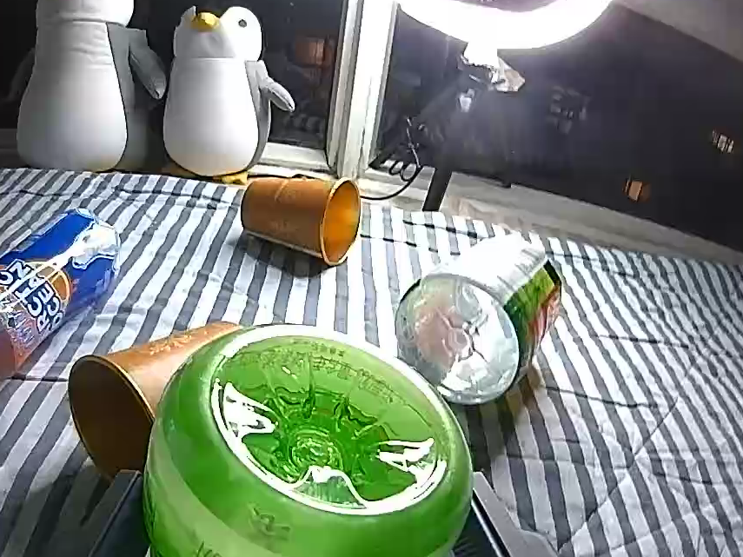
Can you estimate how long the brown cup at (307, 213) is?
Looks like 102 millimeters.
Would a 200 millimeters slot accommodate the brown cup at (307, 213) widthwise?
Yes.
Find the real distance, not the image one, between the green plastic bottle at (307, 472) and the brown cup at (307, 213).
Best guess: 343 millimeters.
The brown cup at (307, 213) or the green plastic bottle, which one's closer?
I'd say the green plastic bottle.
